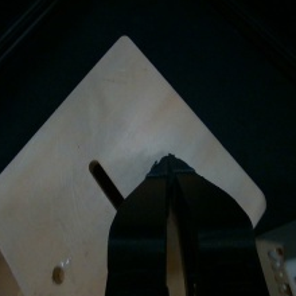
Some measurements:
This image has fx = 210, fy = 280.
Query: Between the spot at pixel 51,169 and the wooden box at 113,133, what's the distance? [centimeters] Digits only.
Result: 4.3
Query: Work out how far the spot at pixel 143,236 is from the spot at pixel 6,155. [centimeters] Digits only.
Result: 31.6
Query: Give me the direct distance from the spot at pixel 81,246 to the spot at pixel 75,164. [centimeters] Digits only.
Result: 3.8
